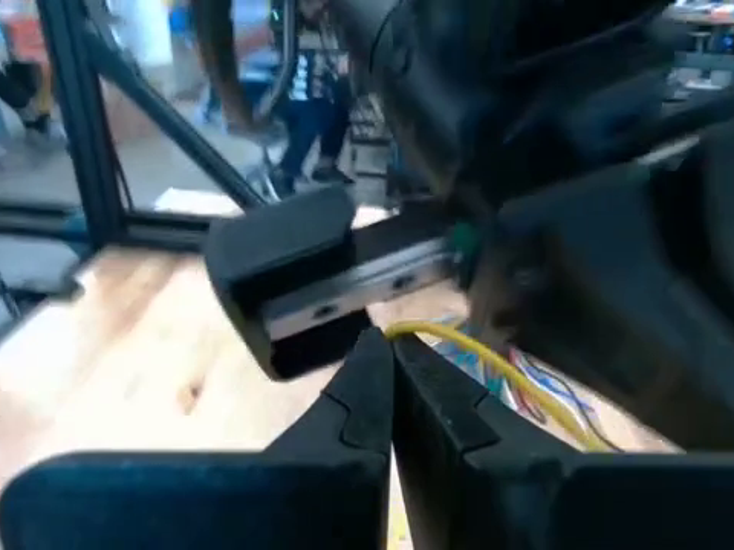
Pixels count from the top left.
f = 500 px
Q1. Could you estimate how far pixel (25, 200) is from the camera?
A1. 59.5 cm

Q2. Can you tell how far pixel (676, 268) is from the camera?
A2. 9.7 cm

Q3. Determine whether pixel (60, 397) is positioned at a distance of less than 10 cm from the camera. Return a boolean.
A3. false

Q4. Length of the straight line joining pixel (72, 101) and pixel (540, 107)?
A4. 51.2 cm

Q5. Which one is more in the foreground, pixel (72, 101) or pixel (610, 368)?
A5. pixel (610, 368)

